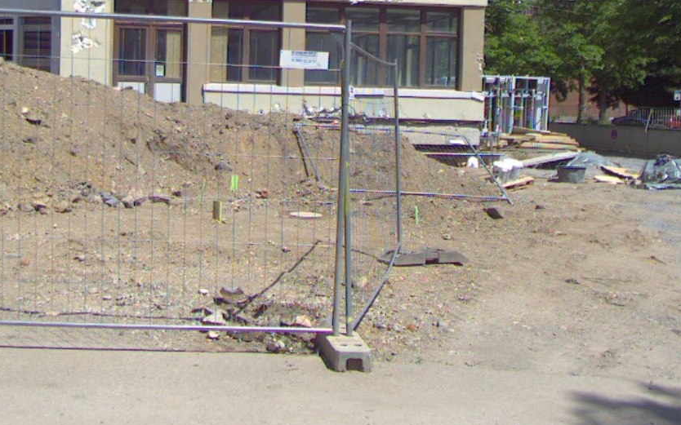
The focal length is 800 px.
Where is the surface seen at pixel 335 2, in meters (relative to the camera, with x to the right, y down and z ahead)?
(-0.16, -6.28, 24.88)

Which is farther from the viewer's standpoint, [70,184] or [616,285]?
[70,184]

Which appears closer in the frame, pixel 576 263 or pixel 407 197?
pixel 576 263

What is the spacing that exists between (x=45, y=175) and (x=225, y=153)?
3793 mm

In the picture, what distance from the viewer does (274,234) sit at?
8.99m

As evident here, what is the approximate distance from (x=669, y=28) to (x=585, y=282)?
30659 millimetres

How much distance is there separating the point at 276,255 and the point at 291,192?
412 cm

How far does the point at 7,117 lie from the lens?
10.8 m

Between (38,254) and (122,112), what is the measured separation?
6507mm

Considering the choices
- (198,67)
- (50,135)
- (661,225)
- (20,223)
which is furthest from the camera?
(198,67)

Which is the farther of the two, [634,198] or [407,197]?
[634,198]

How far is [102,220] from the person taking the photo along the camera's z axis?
29.2 feet

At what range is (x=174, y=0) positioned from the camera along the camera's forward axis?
2342 centimetres

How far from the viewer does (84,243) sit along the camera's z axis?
7.89 meters

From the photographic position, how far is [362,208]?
37.7 feet

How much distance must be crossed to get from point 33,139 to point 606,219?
852 centimetres

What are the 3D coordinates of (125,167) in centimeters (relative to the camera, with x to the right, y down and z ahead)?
(-343, -67, 1248)

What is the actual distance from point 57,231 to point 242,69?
54.3 feet

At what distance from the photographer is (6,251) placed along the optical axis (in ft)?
23.2

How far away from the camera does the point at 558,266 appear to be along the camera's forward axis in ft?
27.6

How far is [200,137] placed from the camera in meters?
13.7

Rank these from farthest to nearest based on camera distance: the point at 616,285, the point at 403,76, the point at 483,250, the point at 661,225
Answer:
the point at 403,76 > the point at 661,225 > the point at 483,250 > the point at 616,285

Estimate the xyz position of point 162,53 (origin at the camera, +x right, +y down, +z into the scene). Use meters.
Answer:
(-5.33, -4.58, 23.44)
